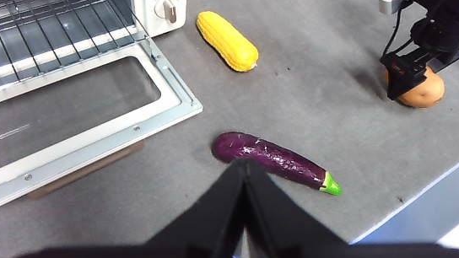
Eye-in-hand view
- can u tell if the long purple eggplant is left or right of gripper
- right
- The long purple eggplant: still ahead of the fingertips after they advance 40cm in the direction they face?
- no
